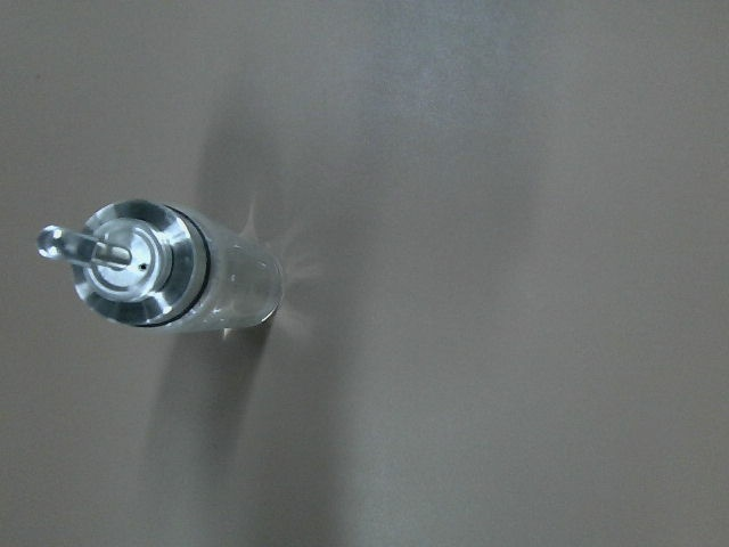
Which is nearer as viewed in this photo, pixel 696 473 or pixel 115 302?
pixel 115 302

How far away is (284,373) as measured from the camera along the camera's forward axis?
14.69 inches

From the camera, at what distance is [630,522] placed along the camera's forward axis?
0.365 meters

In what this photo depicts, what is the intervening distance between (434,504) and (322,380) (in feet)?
0.381

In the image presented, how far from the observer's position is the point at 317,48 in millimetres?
381

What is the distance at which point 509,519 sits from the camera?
367mm

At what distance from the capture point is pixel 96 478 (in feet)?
1.221

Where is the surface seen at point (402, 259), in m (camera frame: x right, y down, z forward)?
(0.026, -0.009, 0.374)

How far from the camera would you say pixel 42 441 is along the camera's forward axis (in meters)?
0.374

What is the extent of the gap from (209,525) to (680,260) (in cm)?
38.1

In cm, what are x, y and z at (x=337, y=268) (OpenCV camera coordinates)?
(-2.0, -0.3, 37.5)

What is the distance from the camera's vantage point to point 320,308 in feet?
1.228

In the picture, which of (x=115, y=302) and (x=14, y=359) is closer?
(x=115, y=302)

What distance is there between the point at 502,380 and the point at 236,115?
0.268m

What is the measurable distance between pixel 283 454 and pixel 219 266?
0.623 feet

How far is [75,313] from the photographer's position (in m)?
0.377

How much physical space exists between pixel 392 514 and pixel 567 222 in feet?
0.785

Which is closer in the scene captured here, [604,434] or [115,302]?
[115,302]

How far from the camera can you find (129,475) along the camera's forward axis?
0.372m

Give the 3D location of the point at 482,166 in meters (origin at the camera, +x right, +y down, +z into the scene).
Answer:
(0.083, -0.075, 0.376)

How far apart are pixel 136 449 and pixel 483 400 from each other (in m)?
0.248
